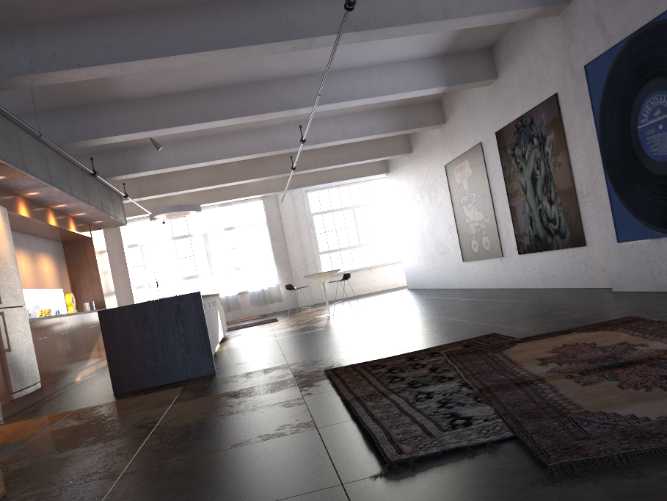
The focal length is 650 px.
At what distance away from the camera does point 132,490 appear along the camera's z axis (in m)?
3.23

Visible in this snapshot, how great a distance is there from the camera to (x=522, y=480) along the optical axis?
2.30m

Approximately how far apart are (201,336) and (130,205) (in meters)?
11.7

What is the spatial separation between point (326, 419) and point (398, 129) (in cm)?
1012

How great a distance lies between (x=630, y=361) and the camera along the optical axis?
12.2 ft

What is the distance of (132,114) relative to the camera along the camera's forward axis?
984 cm

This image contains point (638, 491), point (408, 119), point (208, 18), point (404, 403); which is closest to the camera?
point (638, 491)

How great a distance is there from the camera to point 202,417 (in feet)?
15.9

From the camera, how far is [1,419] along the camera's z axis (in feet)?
12.9

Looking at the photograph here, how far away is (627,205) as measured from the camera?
23.6 ft

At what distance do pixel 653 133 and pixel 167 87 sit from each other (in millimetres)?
6525

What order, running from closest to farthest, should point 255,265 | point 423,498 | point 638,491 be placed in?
point 638,491 → point 423,498 → point 255,265

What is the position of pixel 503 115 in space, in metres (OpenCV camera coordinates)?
(2.78, -2.20, 10.59)

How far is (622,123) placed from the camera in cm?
703

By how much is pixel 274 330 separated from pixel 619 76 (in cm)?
784

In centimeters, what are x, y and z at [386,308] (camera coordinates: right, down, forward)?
(103, 114, 1258)

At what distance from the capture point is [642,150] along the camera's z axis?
22.2 ft

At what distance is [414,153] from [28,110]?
9142mm

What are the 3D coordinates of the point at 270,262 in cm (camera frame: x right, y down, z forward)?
(-204, 40, 2123)

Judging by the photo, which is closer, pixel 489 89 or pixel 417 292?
pixel 489 89

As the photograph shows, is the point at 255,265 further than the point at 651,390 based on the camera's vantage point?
Yes

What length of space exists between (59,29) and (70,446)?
4.41 meters

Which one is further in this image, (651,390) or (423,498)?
(651,390)
